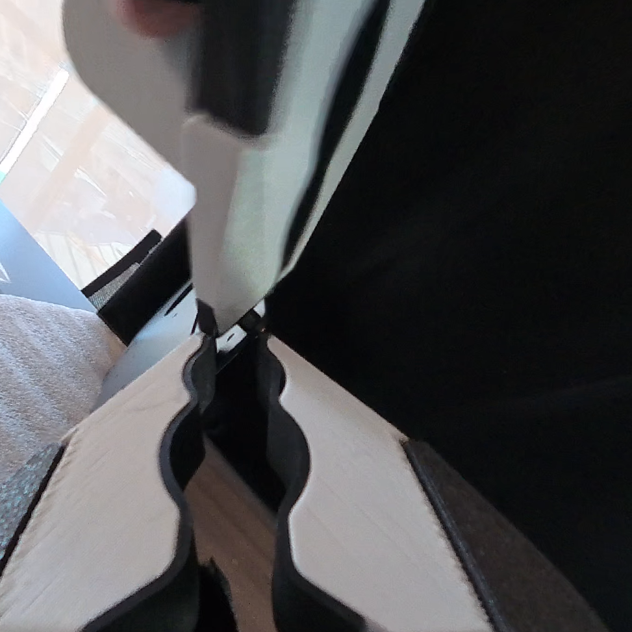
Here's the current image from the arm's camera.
Query: Would you say pixel column 412, row 603 lies more than 0.05 meters from where the camera is? Return JSON.
Result: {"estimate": true}
Query: Of pixel column 465, row 287 and pixel column 103, row 575, which is a longer way from the camera? Return JSON.
Result: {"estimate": "pixel column 465, row 287"}
Query: I'm checking: pixel column 622, row 371 further than 0.5 meters from the camera? Return JSON.
Result: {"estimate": false}
Query: Which is farther from the spot the photo was taken from, pixel column 194, row 598 or pixel column 197, row 437? Return JSON.
Result: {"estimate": "pixel column 197, row 437"}
